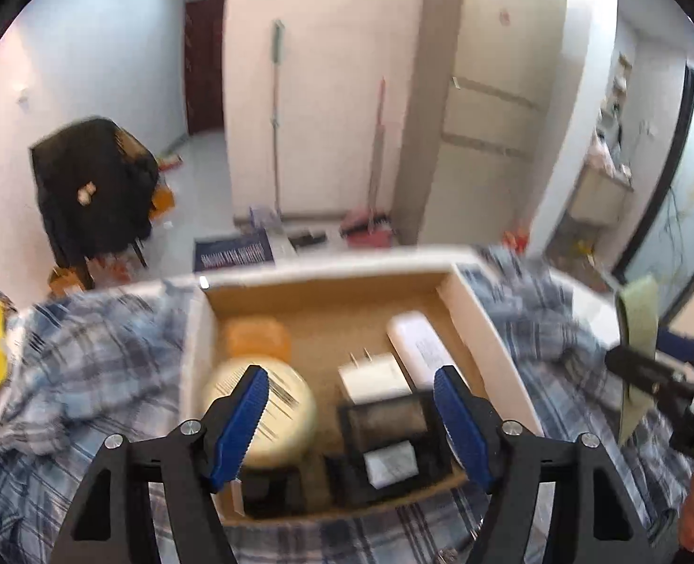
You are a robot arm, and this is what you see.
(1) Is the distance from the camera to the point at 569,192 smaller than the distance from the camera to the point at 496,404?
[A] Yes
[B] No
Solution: B
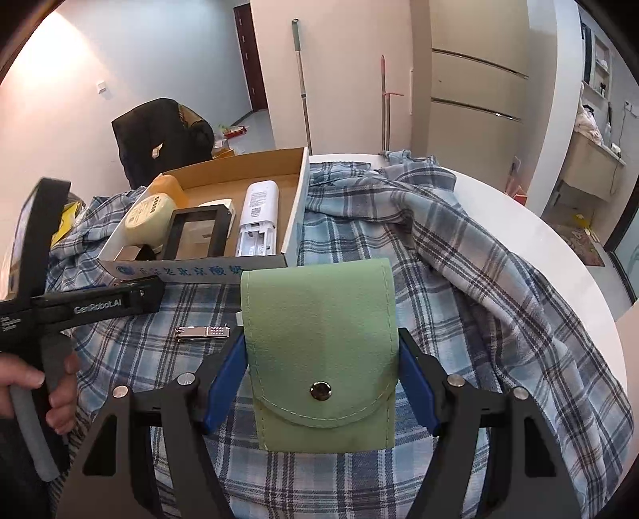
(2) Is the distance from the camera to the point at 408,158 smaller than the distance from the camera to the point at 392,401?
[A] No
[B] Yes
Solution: A
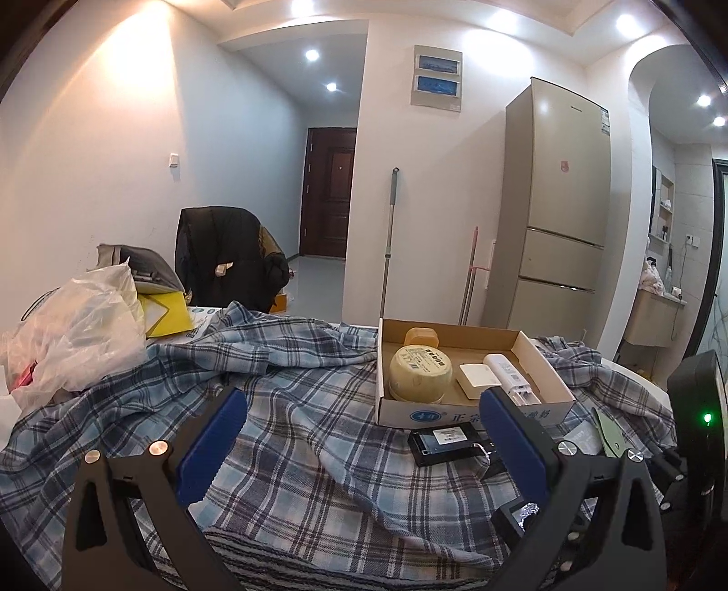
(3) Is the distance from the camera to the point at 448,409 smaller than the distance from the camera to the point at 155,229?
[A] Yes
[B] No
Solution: A
